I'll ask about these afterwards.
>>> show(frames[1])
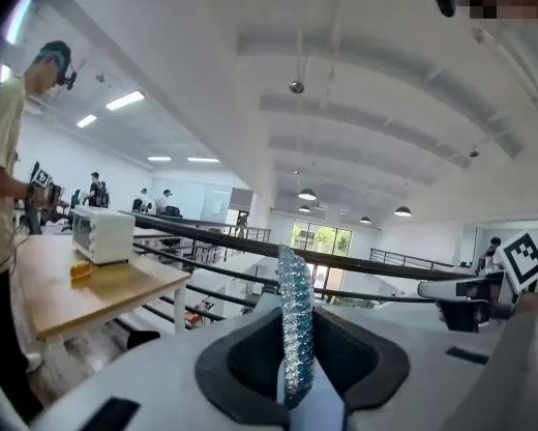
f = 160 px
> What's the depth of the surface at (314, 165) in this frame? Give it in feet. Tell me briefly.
16.3 ft, roughly.
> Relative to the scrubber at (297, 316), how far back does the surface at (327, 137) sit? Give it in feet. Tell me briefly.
Around 12.1 ft deeper.
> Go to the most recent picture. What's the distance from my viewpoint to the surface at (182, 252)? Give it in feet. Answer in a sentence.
The surface at (182, 252) sits about 8.0 ft away.
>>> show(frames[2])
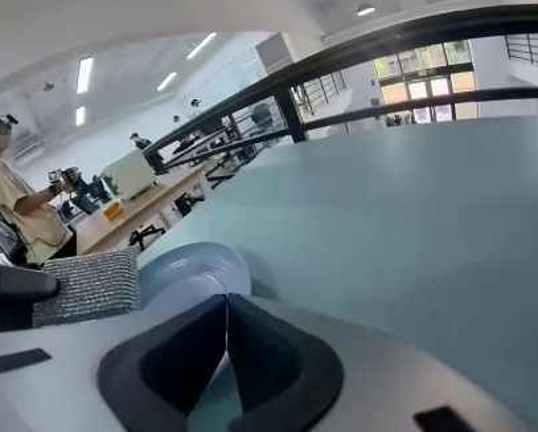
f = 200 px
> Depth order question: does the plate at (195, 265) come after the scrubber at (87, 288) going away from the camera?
yes
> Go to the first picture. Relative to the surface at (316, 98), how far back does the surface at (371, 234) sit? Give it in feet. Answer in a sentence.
The surface at (371, 234) sits 11.9 ft further back.
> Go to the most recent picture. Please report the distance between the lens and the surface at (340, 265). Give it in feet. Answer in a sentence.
It's about 0.8 ft away.
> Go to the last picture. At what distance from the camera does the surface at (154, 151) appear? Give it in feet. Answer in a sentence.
It's 4.9 ft away.
